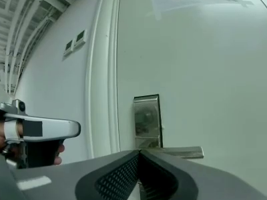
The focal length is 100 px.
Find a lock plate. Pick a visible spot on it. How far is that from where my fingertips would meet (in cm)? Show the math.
Where the fingertips would meet: pixel (133, 148), depth ≈ 10.7 cm
Lock plate: pixel (147, 121), depth ≈ 24.1 cm
Forward = object depth - fingertip depth = 24.1 - 10.7 = 13.4 cm
Right of the fingertips ≈ 2.5 cm
Down from the fingertips ≈ -0.5 cm
Total distance = √(forward² + right² + down²) = √(13.4² + 2.5² + (-0.5)²) = 13.6 cm
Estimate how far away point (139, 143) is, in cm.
24.4
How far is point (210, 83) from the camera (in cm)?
19.4
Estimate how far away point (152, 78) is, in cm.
25.4
